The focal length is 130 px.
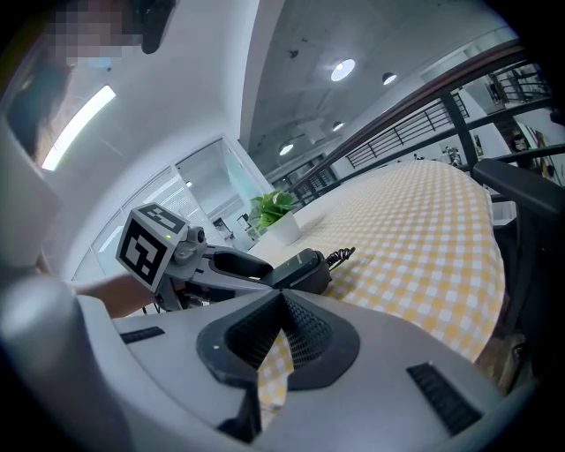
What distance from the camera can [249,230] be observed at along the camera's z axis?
407.7 centimetres

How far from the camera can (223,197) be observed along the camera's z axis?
380.0cm

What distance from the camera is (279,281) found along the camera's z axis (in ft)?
0.521

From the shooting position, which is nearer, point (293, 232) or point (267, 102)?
point (293, 232)

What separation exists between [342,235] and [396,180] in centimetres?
26.3

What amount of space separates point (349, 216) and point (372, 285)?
242mm

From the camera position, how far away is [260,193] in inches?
79.01

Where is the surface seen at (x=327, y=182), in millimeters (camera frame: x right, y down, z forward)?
(2094, -1961, 5941)

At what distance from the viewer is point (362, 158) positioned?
5.601 meters

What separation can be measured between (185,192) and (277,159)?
12.619 feet

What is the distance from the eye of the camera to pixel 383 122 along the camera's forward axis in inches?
19.21

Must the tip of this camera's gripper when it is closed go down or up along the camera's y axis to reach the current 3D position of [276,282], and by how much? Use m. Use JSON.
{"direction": "down", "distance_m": 0.021}

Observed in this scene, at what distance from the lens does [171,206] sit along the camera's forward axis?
61.37 inches

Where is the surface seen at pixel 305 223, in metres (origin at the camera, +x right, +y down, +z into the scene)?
(0.096, 0.000, 0.566)

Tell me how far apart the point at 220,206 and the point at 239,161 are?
2.487m

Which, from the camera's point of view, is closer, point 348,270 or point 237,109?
point 348,270

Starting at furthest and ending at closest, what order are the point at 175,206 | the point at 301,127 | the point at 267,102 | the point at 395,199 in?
the point at 301,127, the point at 267,102, the point at 175,206, the point at 395,199

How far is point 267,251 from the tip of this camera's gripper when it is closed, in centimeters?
48.1

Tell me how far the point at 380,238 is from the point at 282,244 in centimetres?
36.6

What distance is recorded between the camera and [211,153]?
194.5 cm

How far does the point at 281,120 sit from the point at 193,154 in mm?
3564

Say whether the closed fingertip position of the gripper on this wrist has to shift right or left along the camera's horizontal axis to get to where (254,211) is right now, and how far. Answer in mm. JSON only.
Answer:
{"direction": "left", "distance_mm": 94}

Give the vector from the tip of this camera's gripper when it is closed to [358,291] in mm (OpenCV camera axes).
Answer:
(103, 33, 37)

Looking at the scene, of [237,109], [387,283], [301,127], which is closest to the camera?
[387,283]

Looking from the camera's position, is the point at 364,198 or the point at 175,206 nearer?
the point at 364,198

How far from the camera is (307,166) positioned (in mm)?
5982

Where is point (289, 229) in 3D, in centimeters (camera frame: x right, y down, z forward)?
(2.1, 1.8, 44.0)
